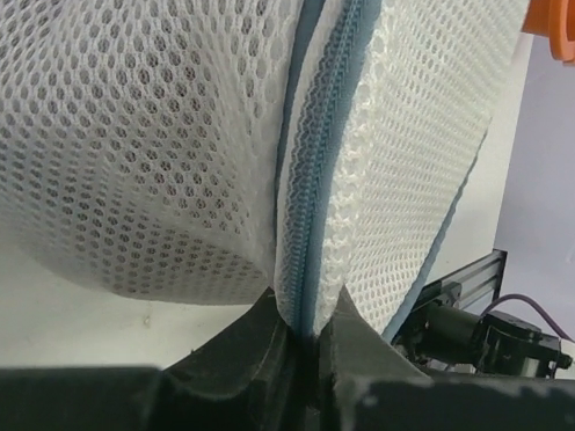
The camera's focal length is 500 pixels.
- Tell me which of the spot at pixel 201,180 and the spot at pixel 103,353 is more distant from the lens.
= spot at pixel 103,353
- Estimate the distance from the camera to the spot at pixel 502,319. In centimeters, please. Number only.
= 49.2
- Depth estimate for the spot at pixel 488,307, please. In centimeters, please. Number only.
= 79.2
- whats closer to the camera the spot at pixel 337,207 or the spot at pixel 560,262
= spot at pixel 337,207
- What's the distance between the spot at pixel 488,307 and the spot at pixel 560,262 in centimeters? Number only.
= 13.3
